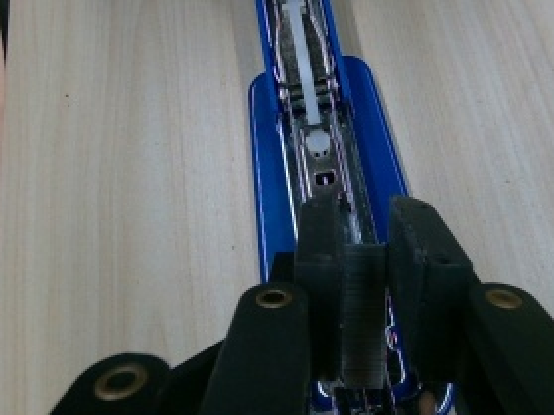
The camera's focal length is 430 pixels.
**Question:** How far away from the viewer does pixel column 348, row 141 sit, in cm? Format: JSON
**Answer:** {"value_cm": 14}

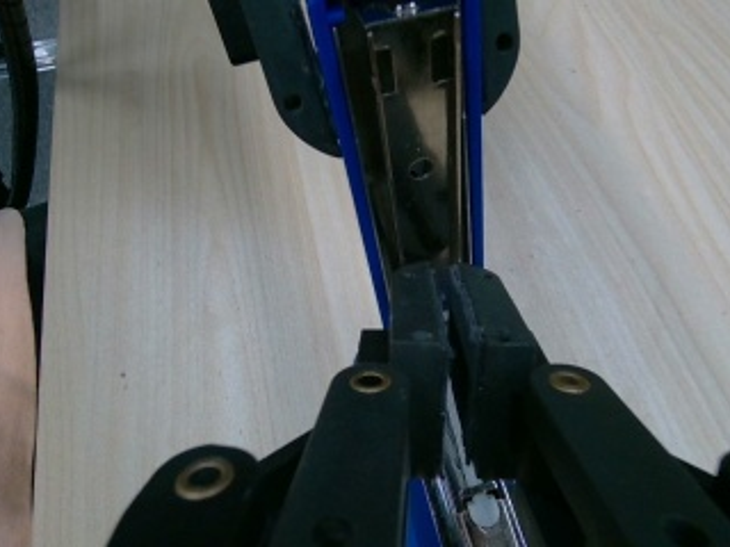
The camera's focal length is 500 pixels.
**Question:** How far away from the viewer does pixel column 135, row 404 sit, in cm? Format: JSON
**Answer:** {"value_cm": 18}

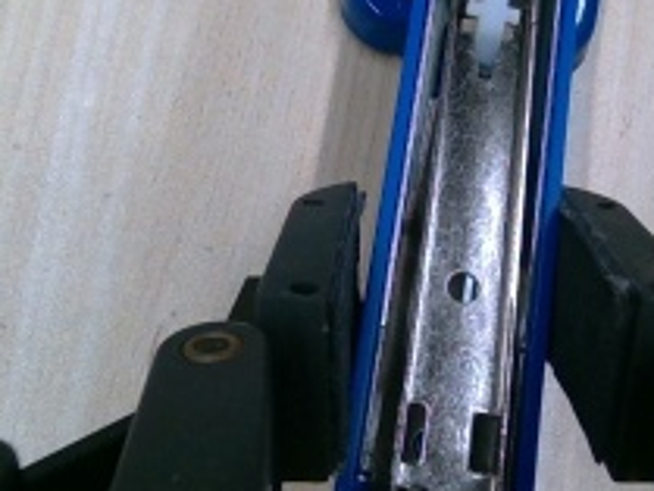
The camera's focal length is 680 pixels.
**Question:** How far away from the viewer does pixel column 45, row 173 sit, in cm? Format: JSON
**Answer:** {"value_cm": 13}

